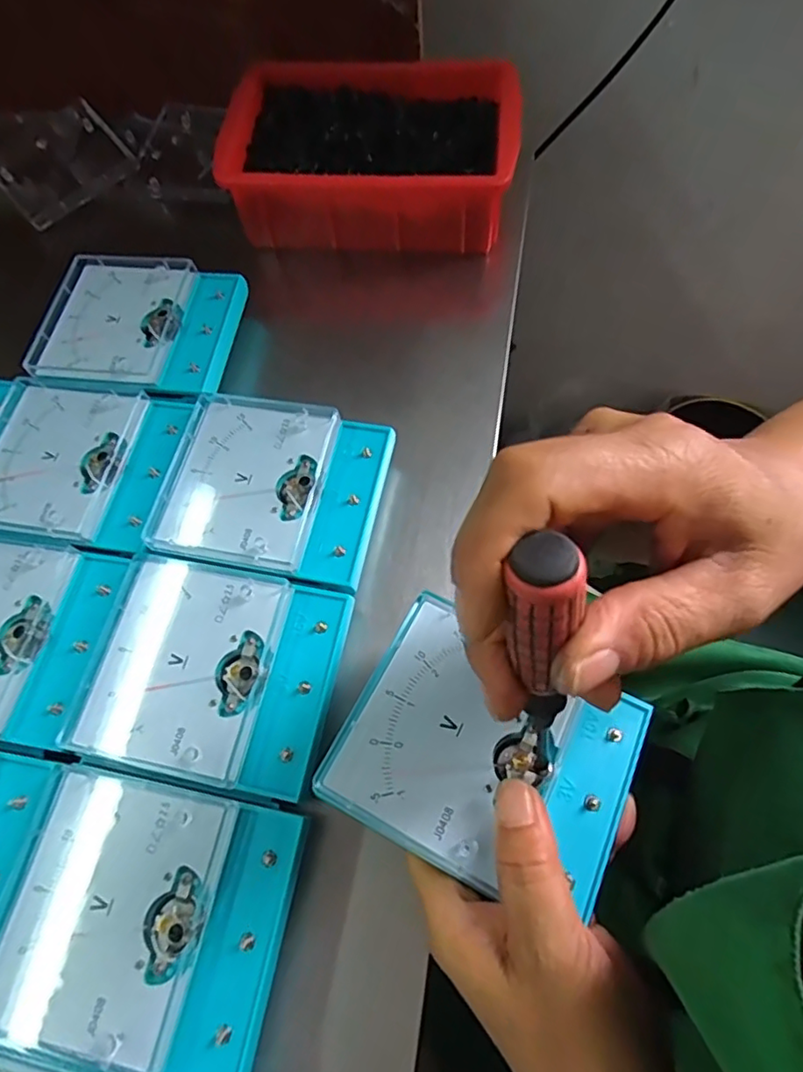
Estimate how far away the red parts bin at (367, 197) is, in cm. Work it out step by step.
Opposite edges: (214, 157), (518, 157)
Physical size: about 22.3 cm
Size in pixels = 518 - 214 = 304 px
Focal length: about 590 px
Depth = focal length * physical size / size in pixels = 590 * 22.3 / 304 = 43.3 cm
